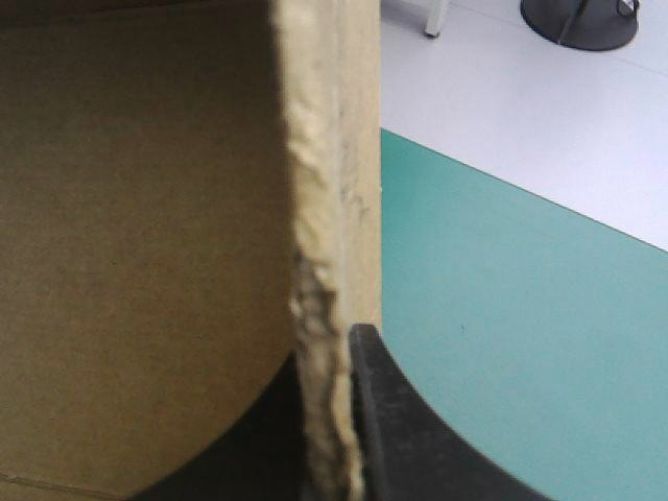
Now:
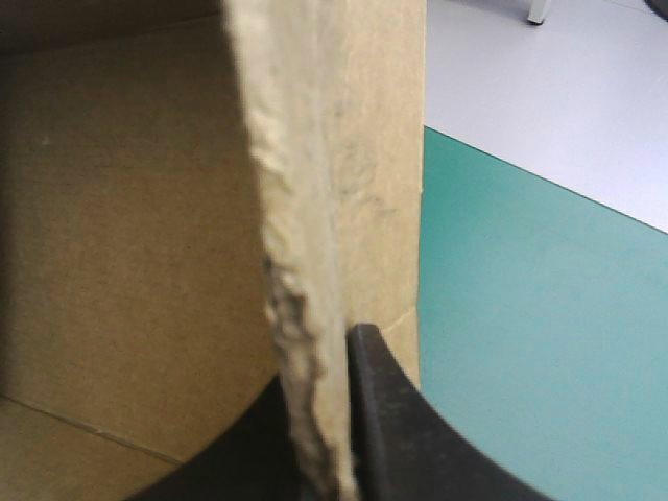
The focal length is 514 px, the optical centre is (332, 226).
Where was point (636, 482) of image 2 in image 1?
[431, 308]
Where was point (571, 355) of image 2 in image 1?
[397, 238]
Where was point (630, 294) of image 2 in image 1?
[439, 201]
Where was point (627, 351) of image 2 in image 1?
[433, 234]
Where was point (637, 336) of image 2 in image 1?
[440, 225]
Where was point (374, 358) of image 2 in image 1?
on the gripper
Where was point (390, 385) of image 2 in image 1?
on the gripper
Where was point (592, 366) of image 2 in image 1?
[409, 244]
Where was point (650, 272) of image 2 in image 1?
[453, 187]
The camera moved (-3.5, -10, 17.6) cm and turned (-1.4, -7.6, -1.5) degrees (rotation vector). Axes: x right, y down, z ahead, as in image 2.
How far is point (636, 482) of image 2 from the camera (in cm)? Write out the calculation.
Match in image 1: (431, 308)
Lens distortion: small
Without the rotation = (431, 308) rotated by (1.4, 7.6, 1.5) degrees = (501, 301)
Parallax in y = 301 - 482 = -181 px
Pixels from centre = 301 - 226 = 75 px
Depth = (focal length * move down - pixels from centre * move ahead) / parallax = (514 * (-10) - 75 * 17.6) / (-181) = (-5140 - 1320) / (-181) = -6460 / (-181) = 35.7 cm
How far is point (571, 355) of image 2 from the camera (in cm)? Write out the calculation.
Match in image 1: (397, 238)
Lens distortion: small
Without the rotation = (397, 238) rotated by (1.4, 7.6, 1.5) degrees = (468, 228)
Parallax in y = 228 - 355 = -127 px
Pixels from centre = 228 - 226 = 2 px
Depth = (focal length * move down - pixels from centre * move ahead) / parallax = (514 * (-10) - 2 * 17.6) / (-127) = (-5140 - 35.2) / (-127) = -5175.2 / (-127) = 40.7 cm
